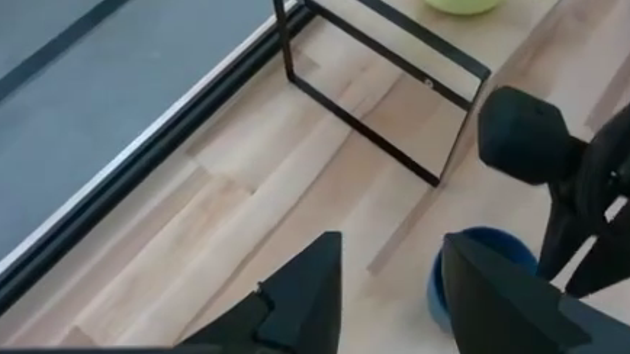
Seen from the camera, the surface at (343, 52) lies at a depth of 53 cm.
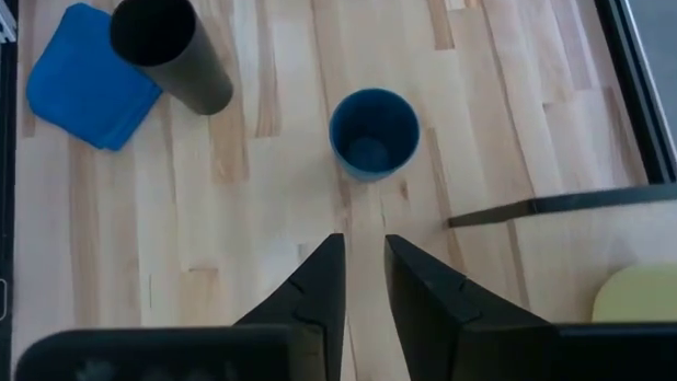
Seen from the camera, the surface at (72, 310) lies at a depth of 39 cm.
